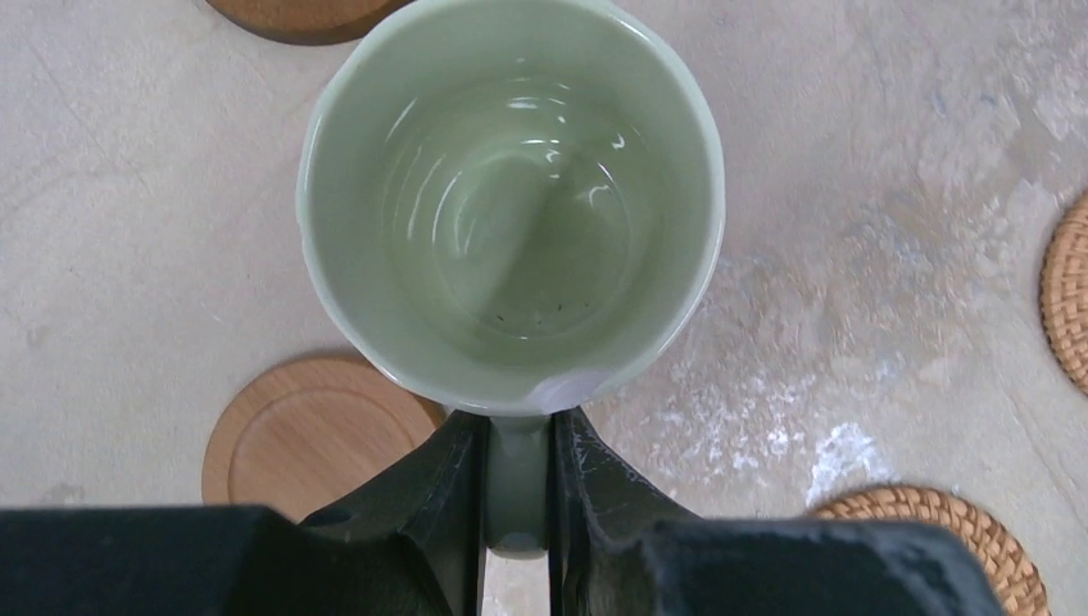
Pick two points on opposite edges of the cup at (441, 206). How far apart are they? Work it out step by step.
Physical size ≈ 8.6 cm
Edge pixels: (311, 124), (665, 347)
Apparent size = √((665 - 311)² + (347 - 124)²) = 418 px
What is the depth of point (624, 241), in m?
0.14
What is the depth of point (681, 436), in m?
0.20
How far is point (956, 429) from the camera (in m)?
0.20
